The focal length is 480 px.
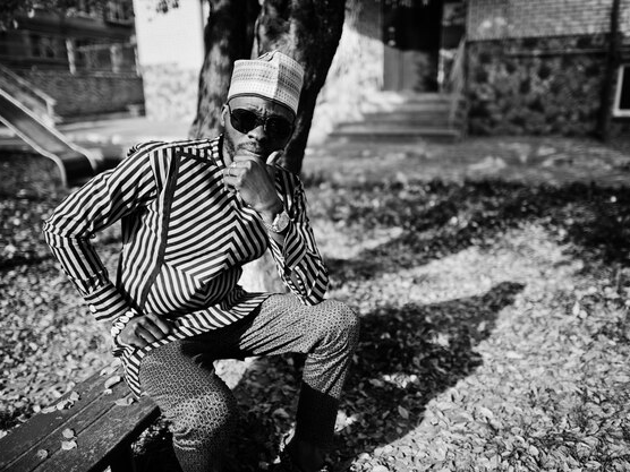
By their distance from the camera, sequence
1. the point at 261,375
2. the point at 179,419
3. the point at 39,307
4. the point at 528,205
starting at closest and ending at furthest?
1. the point at 179,419
2. the point at 261,375
3. the point at 39,307
4. the point at 528,205

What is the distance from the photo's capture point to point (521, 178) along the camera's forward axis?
319 inches

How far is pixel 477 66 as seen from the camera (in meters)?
11.8

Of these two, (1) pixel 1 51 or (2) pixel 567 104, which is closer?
(2) pixel 567 104

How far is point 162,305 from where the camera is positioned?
82.9 inches

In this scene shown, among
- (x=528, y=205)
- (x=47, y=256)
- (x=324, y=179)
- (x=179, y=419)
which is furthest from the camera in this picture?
(x=324, y=179)

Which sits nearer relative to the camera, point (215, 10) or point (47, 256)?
point (215, 10)

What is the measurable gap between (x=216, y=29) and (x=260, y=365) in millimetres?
2919

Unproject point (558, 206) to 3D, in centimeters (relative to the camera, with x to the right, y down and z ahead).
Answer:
(336, -41, 654)

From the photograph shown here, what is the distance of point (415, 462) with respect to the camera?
2.63m

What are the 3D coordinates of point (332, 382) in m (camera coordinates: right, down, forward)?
(0.09, 0.71, 2.30)

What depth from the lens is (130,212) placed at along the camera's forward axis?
203 centimetres

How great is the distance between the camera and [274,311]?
2335 millimetres

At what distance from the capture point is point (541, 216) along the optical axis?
20.4ft

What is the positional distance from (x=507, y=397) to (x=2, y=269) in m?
4.59

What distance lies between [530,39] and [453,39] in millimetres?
2498

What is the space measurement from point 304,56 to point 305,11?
0.27 m

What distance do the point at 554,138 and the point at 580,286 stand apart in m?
8.55

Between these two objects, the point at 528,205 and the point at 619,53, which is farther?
the point at 619,53

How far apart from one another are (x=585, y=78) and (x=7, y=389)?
12.6 metres

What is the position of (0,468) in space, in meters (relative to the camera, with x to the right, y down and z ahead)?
(-1.16, 0.86, 1.78)

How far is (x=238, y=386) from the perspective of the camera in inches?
126

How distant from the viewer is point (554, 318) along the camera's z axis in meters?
3.93
